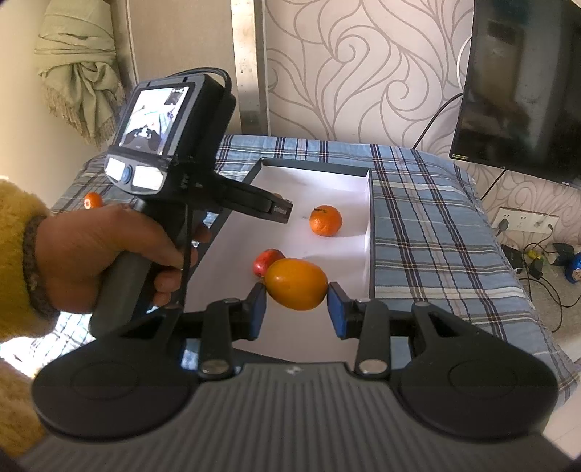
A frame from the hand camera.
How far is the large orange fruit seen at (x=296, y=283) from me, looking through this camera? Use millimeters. 134 mm.
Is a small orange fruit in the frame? Yes.
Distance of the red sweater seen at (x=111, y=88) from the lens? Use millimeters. I can't find the red sweater in this picture.
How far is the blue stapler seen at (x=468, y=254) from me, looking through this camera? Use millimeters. I don't see the blue stapler anywhere in the frame.
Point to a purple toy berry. There isn't a purple toy berry in this view.
